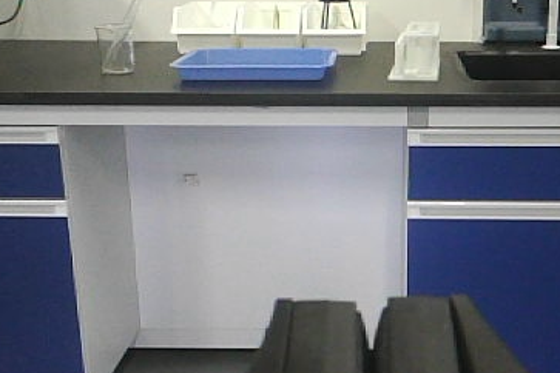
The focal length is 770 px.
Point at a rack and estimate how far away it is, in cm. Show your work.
Location: (417, 53)
Edge pixels: (395, 51), (438, 51)
Size in the image = 438 - 395 = 43 px
Actual size ≈ 8.7 cm
Depth = focal length × actual size / size in the image = 770 × 8.7 / 43 = 155.8 cm
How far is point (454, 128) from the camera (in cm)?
143.1
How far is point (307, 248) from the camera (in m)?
1.898
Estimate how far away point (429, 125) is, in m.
1.432
